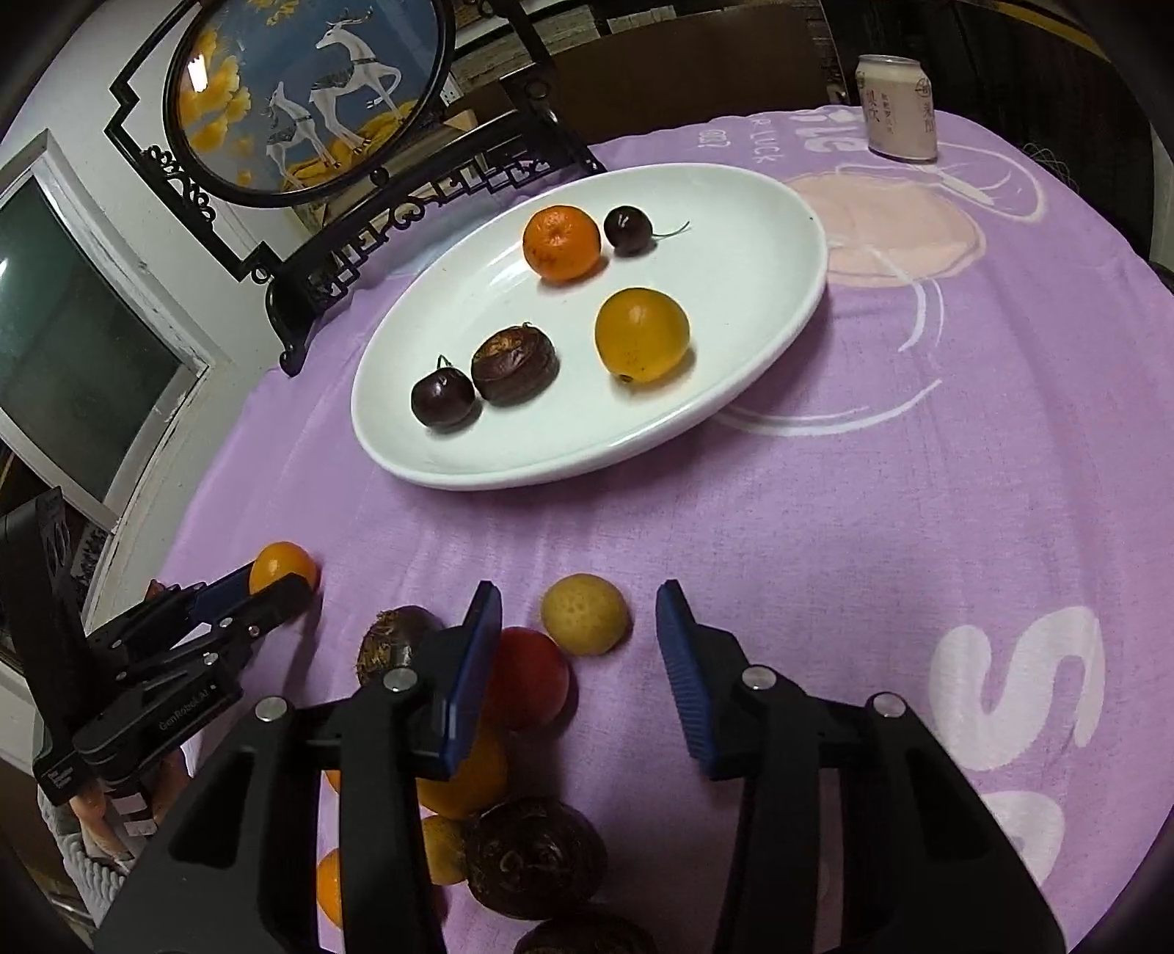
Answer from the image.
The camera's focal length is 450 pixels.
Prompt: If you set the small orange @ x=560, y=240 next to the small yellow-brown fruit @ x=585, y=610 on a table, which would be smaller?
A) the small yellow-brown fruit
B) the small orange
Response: A)

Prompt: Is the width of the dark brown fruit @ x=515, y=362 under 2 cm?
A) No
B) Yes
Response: A)

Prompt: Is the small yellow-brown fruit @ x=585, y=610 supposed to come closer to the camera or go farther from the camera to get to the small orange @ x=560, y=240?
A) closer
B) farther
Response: B)

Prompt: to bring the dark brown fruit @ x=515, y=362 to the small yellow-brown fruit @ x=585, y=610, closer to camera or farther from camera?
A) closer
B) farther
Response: A)

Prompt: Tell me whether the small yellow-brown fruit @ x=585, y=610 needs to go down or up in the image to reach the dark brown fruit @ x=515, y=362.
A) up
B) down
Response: A)

